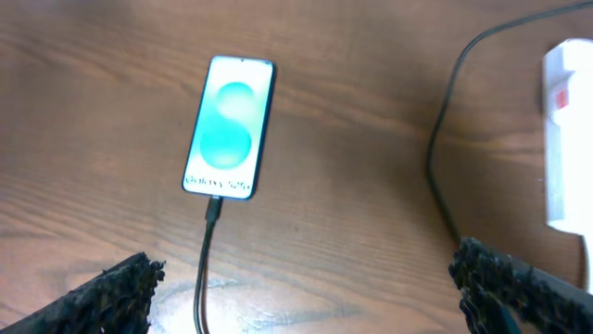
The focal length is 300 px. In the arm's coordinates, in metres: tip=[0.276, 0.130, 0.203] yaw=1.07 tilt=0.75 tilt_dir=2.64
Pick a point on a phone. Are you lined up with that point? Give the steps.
Phone: at (229, 131)
Spot straight below the gripper: (295, 269)
Gap right in the image ≈ -0.071 m
Gap up in the image ≈ 0.139 m
Image right, in the arm's axes = (cos(yaw), sin(yaw)) = (cos(1.07), sin(1.07)) = (0.480, 0.877)
Image up, in the arm's axes = (-sin(yaw), cos(yaw)) = (-0.877, 0.480)
Move = gap right × image right + gap up × image up = -0.071 × (0.480, 0.877) + 0.139 × (-0.877, 0.480) = (-0.156, 0.004) m
New position = tip + move = (0.276, 0.130) + (-0.156, 0.004) = (0.120, 0.134) m
Length of the move = √((-0.156)² + 0.004²) = 0.156 m
Lined up (within 0.02 m)? 0.156 ≥ 0.02, so no
